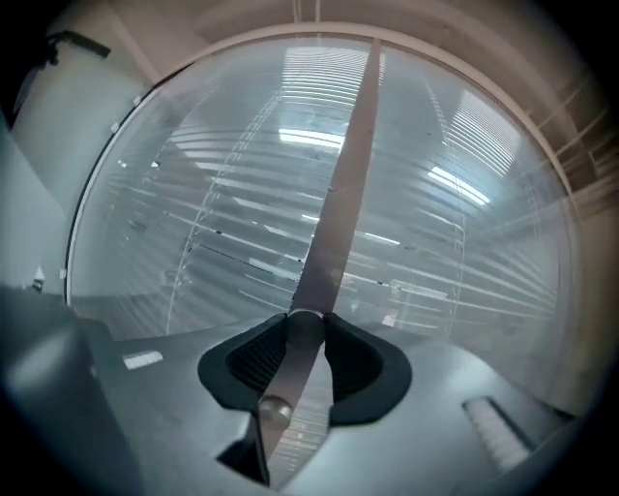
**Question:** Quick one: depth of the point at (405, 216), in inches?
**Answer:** 6.7

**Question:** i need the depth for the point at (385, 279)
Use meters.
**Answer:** 0.159

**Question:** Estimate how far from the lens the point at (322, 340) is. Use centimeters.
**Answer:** 9.6

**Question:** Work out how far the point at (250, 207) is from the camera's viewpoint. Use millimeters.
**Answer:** 183

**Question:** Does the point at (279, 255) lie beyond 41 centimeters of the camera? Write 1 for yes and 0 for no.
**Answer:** 0

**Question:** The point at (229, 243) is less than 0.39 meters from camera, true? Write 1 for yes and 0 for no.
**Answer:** 1

